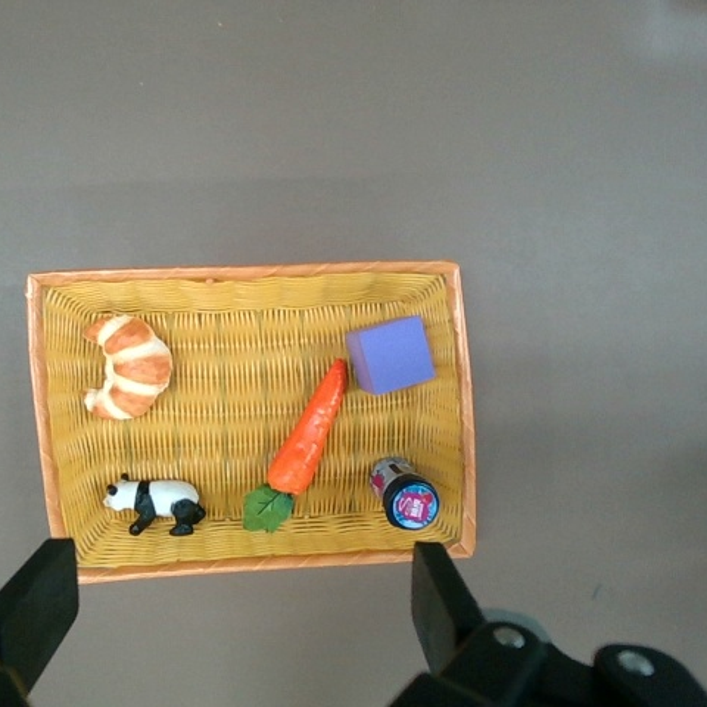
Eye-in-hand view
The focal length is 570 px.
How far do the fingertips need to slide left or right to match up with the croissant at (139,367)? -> Left 11.9 centimetres
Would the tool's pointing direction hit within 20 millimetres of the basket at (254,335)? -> No
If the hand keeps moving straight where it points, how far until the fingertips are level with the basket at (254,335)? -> 42.1 centimetres
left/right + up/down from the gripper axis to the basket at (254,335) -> Left 1.7 centimetres, then up 5.1 centimetres
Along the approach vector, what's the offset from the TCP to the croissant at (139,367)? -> 36.1 centimetres
